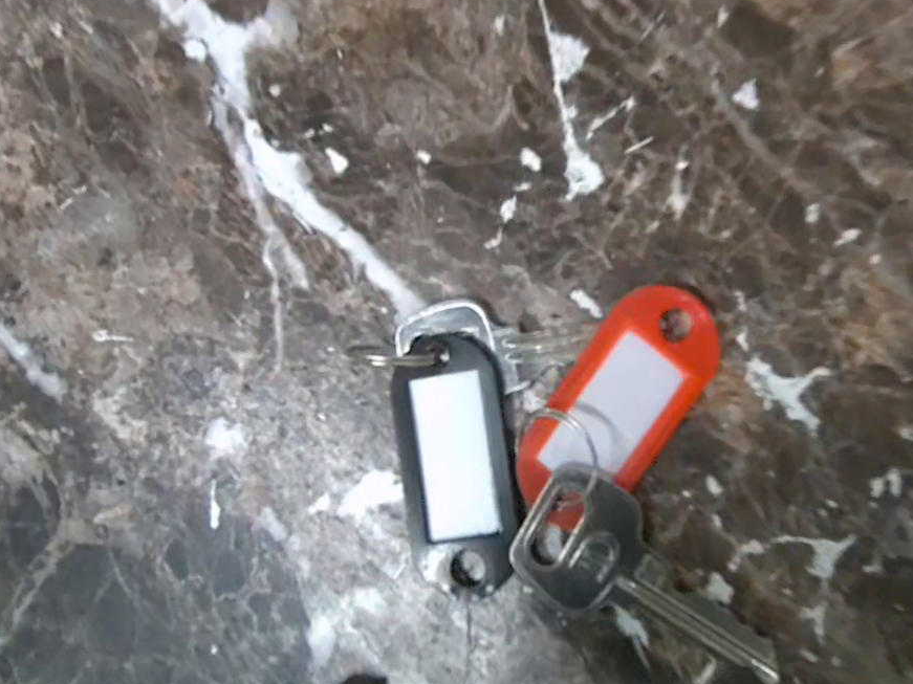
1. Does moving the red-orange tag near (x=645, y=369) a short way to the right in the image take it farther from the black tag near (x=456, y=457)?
yes
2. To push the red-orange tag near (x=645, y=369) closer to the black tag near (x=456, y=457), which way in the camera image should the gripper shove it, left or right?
left
